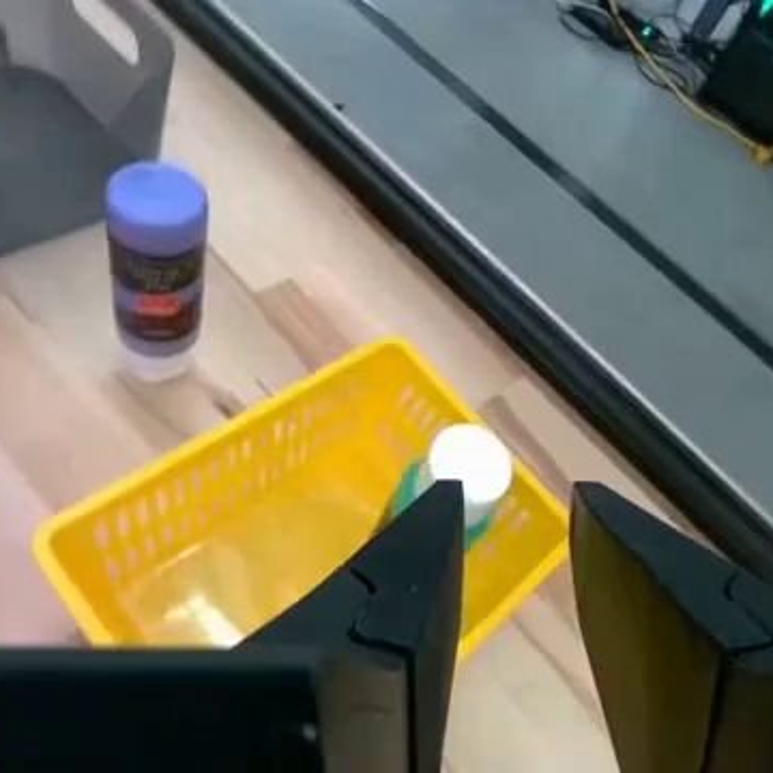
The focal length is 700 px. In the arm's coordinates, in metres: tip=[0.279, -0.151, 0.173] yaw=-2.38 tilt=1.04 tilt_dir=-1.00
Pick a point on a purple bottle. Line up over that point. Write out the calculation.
Purple bottle: at (155, 194)
Going straight down, the gripper lands at: (326, 742)
Offset right in the image ≈ -0.093 m
Offset up in the image ≈ 0.146 m
Image right, in the arm's axes = (cos(yaw), sin(yaw)) = (cos(-2.38), sin(-2.38)) = (-0.724, -0.690)
Image up, in the arm's axes = (-sin(yaw), cos(yaw)) = (0.690, -0.724)
Move = offset right × image right + offset up × image up = -0.093 × (-0.724, -0.690) + 0.146 × (0.690, -0.724) = (0.168, -0.042) m
New position = tip + move = (0.279, -0.151) + (0.168, -0.042) = (0.447, -0.193) m
Distance to move = √(0.168² + (-0.042)²) = 0.173 m
Lined up before moving (within 0.02 m)? 0.173 ≥ 0.02, so no
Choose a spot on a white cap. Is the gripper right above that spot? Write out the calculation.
White cap: at (469, 454)
Going straight down, the gripper lands at: (326, 742)
Offset right in the image ≈ 0.020 m
Offset up in the image ≈ 0.065 m
Image right, in the arm's axes = (cos(yaw), sin(yaw)) = (cos(-2.38), sin(-2.38)) = (-0.724, -0.690)
Image up, in the arm's axes = (-sin(yaw), cos(yaw)) = (0.690, -0.724)
Move = offset right × image right + offset up × image up = 0.020 × (-0.724, -0.690) + 0.065 × (0.690, -0.724) = (0.030, -0.061) m
New position = tip + move = (0.279, -0.151) + (0.030, -0.061) = (0.309, -0.212) m
Distance to move = √(0.030² + (-0.061)²) = 0.068 m
Lined up (within 0.02 m)? 0.068 ≥ 0.02, so no
